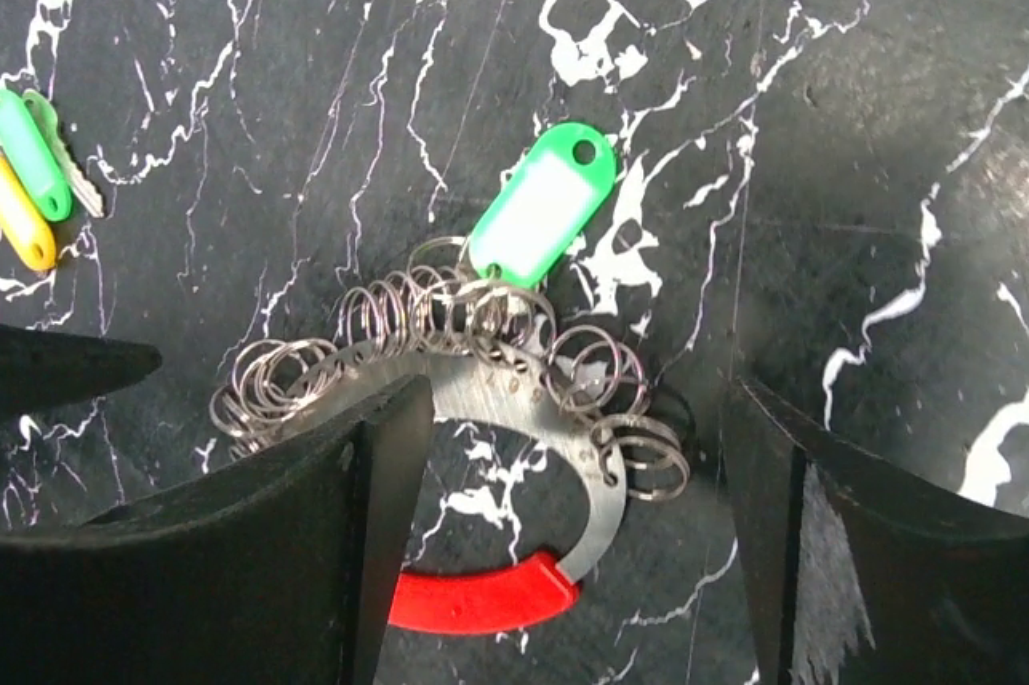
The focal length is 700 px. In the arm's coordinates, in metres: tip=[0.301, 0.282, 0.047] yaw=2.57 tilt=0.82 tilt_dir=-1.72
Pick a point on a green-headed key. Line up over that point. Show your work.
Green-headed key: pixel (543, 205)
Spot straight below the gripper: (626, 360)
Gap right in the image ≈ -0.020 m
Gap up in the image ≈ 0.039 m
Image right, in the arm's axes = (cos(yaw), sin(yaw)) = (cos(2.57), sin(2.57)) = (-0.841, 0.541)
Image up, in the arm's axes = (-sin(yaw), cos(yaw)) = (-0.541, -0.841)
Move = gap right × image right + gap up × image up = -0.020 × (-0.841, 0.541) + 0.039 × (-0.541, -0.841) = (-0.004, -0.044) m
New position = tip + move = (0.301, 0.282) + (-0.004, -0.044) = (0.297, 0.238) m
Distance to move = √((-0.004)² + (-0.044)²) = 0.044 m
Lined up before the move (within 0.02 m)? 0.044 ≥ 0.02, so no
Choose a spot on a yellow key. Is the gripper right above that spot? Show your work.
Yellow key: pixel (15, 213)
Spot straight below the gripper: (626, 360)
Gap right in the image ≈ -0.239 m
Gap up in the image ≈ 0.039 m
Image right, in the arm's axes = (cos(yaw), sin(yaw)) = (cos(2.57), sin(2.57)) = (-0.841, 0.541)
Image up, in the arm's axes = (-sin(yaw), cos(yaw)) = (-0.541, -0.841)
Move = gap right × image right + gap up × image up = -0.239 × (-0.841, 0.541) + 0.039 × (-0.541, -0.841) = (0.180, -0.162) m
New position = tip + move = (0.301, 0.282) + (0.180, -0.162) = (0.481, 0.120) m
Distance to move = √(0.180² + (-0.162)²) = 0.242 m
Lined up (within 0.02 m)? 0.242 ≥ 0.02, so no
